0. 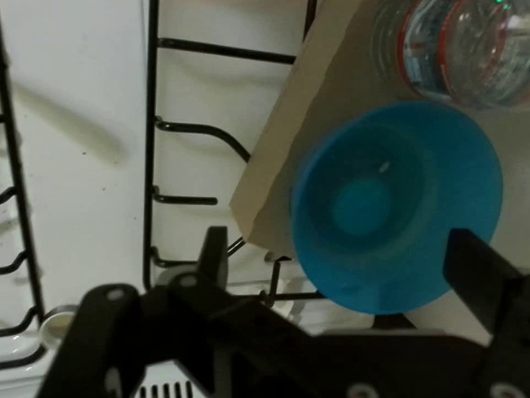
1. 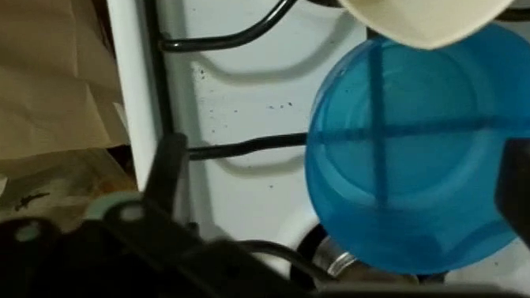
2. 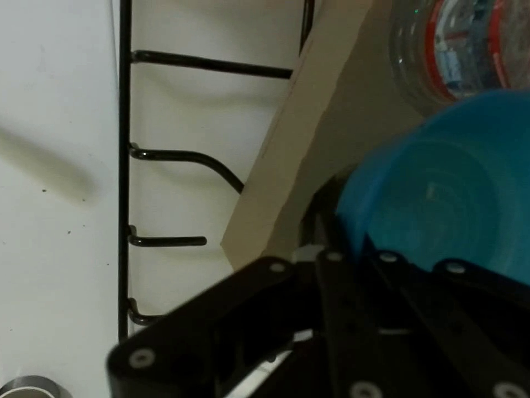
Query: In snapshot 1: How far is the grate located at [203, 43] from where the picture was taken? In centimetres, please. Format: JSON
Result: {"value_cm": 28.7}
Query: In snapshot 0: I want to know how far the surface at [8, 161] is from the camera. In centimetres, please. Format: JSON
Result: {"value_cm": 31.7}
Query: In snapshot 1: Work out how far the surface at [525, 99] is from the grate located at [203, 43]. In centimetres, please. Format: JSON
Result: {"value_cm": 15.6}
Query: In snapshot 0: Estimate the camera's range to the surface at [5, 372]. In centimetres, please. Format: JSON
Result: {"value_cm": 36.7}
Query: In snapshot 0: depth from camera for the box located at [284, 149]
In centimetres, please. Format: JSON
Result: {"value_cm": 26.2}
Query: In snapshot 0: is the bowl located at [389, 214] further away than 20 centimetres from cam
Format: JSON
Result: {"value": true}
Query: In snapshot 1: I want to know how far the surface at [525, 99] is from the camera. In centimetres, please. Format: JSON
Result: {"value_cm": 28.0}
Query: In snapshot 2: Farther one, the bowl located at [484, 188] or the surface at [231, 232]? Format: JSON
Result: {"value": "surface at [231, 232]"}
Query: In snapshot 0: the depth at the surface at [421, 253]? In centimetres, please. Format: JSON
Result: {"value_cm": 26.8}
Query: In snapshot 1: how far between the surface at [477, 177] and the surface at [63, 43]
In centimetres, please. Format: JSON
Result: {"value_cm": 38.9}
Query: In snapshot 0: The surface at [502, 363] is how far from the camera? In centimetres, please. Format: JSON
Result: {"value_cm": 7.6}
